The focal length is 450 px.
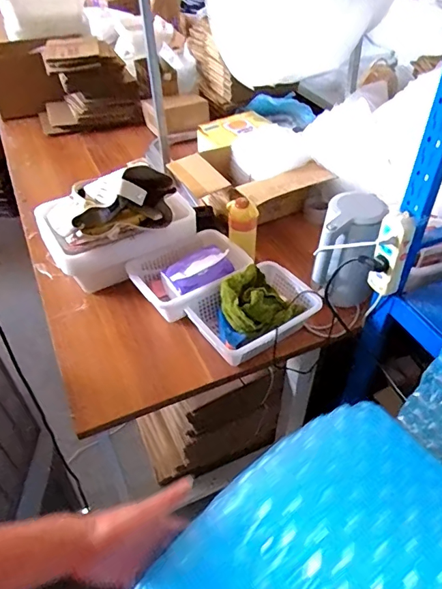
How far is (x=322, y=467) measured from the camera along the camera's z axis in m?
0.536

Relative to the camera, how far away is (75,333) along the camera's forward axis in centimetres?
106.6

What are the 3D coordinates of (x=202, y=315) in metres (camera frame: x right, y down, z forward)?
(-0.042, 0.048, 1.045)

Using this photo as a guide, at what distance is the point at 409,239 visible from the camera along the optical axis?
832 millimetres

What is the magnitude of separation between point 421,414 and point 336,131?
852 mm

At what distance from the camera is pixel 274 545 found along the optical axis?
486 millimetres

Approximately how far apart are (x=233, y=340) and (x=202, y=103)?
47.54 inches

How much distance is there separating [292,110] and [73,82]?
841 mm

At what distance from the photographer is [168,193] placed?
1.115 metres

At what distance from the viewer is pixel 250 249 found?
1.150 m

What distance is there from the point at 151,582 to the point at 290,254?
1.043 meters

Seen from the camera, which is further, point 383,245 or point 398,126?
point 398,126

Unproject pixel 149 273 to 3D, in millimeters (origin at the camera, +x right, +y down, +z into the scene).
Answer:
(-171, -52, 1092)

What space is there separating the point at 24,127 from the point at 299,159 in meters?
1.255

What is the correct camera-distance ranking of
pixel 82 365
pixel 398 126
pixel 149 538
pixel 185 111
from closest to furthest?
1. pixel 149 538
2. pixel 82 365
3. pixel 398 126
4. pixel 185 111

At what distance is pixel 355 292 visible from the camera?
107.7 centimetres

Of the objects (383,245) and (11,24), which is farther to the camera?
(11,24)

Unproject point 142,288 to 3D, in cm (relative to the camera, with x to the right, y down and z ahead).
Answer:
(-17.7, -1.5, 102.2)

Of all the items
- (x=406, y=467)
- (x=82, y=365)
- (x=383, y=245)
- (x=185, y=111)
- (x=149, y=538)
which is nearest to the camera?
(x=149, y=538)

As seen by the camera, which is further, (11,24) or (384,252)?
(11,24)

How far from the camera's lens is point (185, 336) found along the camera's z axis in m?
1.073

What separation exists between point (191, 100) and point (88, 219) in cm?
96.7

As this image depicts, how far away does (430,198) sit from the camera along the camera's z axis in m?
0.788
